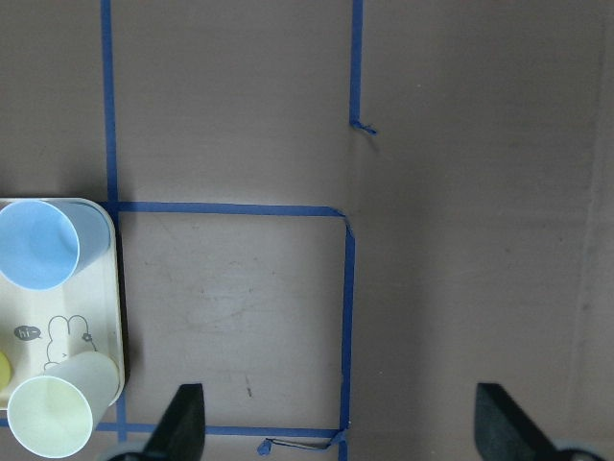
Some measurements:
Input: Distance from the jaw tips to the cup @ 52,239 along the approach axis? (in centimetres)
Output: 28.2 centimetres in the pointing direction.
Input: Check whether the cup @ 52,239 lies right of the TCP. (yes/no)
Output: no
